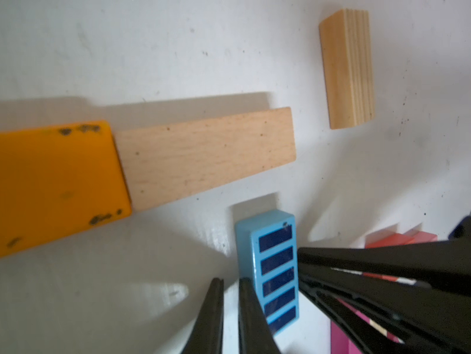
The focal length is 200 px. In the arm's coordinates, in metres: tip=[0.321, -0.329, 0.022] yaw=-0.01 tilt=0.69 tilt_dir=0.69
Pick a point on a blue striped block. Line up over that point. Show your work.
Blue striped block: pixel (274, 269)
Going straight down, the gripper lands at: (228, 284)
Offset right in the image ≈ 0.017 m
Offset up in the image ≈ 0.009 m
Image right, in the arm's axes = (cos(yaw), sin(yaw)) = (cos(-0.01), sin(-0.01)) = (1.000, -0.010)
Image up, in the arm's axes = (-sin(yaw), cos(yaw)) = (0.010, 1.000)
Move = offset right · image right + offset up · image up = 0.017 · (1.000, -0.010) + 0.009 · (0.010, 1.000) = (0.017, 0.009) m
Target = tip + move = (0.321, -0.329) + (0.017, 0.009) = (0.338, -0.320) m
Length of the move = √(0.017² + 0.009²) = 0.019 m
Already lined up (within 0.02 m)? 0.019 < 0.02, so yes
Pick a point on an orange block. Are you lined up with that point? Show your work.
Orange block: pixel (36, 189)
Going straight down, the gripper lands at: (228, 284)
Offset right in the image ≈ -0.065 m
Offset up in the image ≈ 0.049 m
Image right, in the arm's axes = (cos(yaw), sin(yaw)) = (cos(-0.01), sin(-0.01)) = (1.000, -0.010)
Image up, in the arm's axes = (-sin(yaw), cos(yaw)) = (0.010, 1.000)
Move = offset right · image right + offset up · image up = -0.065 · (1.000, -0.010) + 0.049 · (0.010, 1.000) = (-0.065, 0.050) m
Target = tip + move = (0.321, -0.329) + (-0.065, 0.050) = (0.256, -0.279) m
Length of the move = √((-0.065)² + 0.050²) = 0.082 m
Lined up (within 0.02 m)? 0.082 ≥ 0.02, so no
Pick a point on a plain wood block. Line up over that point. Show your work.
Plain wood block: pixel (207, 156)
Going straight down, the gripper lands at: (228, 284)
Offset right in the image ≈ -0.018 m
Offset up in the image ≈ 0.059 m
Image right, in the arm's axes = (cos(yaw), sin(yaw)) = (cos(-0.01), sin(-0.01)) = (1.000, -0.010)
Image up, in the arm's axes = (-sin(yaw), cos(yaw)) = (0.010, 1.000)
Move = offset right · image right + offset up · image up = -0.018 · (1.000, -0.010) + 0.059 · (0.010, 1.000) = (-0.017, 0.059) m
Target = tip + move = (0.321, -0.329) + (-0.017, 0.059) = (0.304, -0.270) m
Length of the move = √((-0.017)² + 0.059²) = 0.061 m
Already lined up (within 0.02 m)? 0.061 ≥ 0.02, so no
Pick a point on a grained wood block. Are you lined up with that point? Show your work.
Grained wood block: pixel (346, 67)
Going straight down, the gripper lands at: (228, 284)
Offset right in the image ≈ 0.065 m
Offset up in the image ≈ 0.107 m
Image right, in the arm's axes = (cos(yaw), sin(yaw)) = (cos(-0.01), sin(-0.01)) = (1.000, -0.010)
Image up, in the arm's axes = (-sin(yaw), cos(yaw)) = (0.010, 1.000)
Move = offset right · image right + offset up · image up = 0.065 · (1.000, -0.010) + 0.107 · (0.010, 1.000) = (0.066, 0.106) m
Target = tip + move = (0.321, -0.329) + (0.066, 0.106) = (0.387, -0.223) m
Length of the move = √(0.066² + 0.106²) = 0.125 m
Lined up (within 0.02 m)? 0.125 ≥ 0.02, so no
